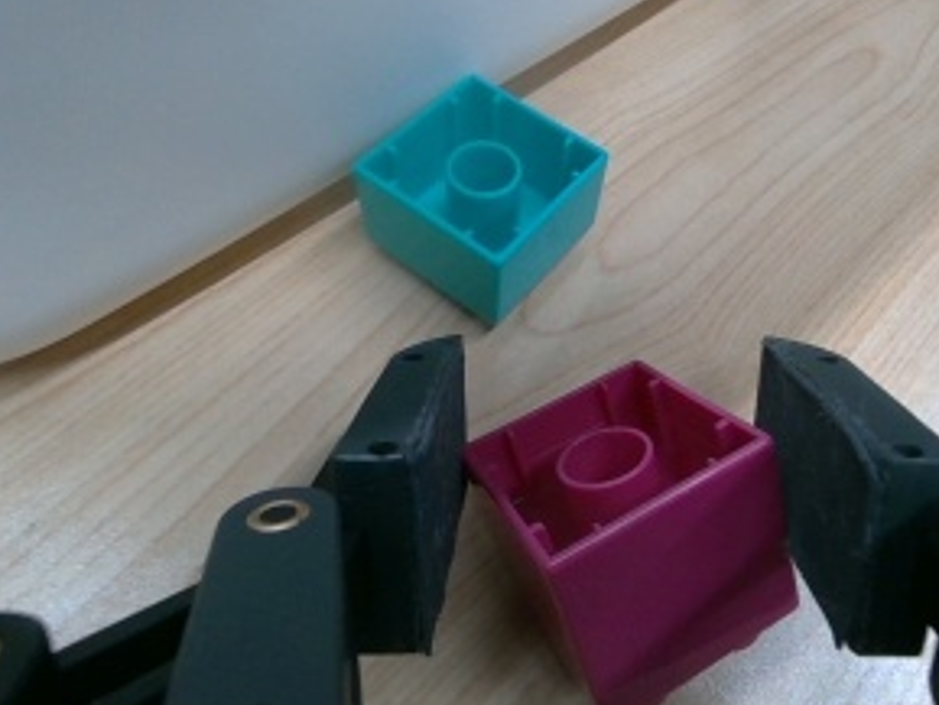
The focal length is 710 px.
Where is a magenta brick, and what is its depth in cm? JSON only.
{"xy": [651, 534], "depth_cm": 7.3}
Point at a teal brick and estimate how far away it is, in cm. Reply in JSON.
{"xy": [482, 193], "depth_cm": 11.9}
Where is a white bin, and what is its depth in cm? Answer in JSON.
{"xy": [99, 131], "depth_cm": 9.2}
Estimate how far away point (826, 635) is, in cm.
11.0
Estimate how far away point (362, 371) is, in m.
0.125
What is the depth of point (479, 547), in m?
0.108
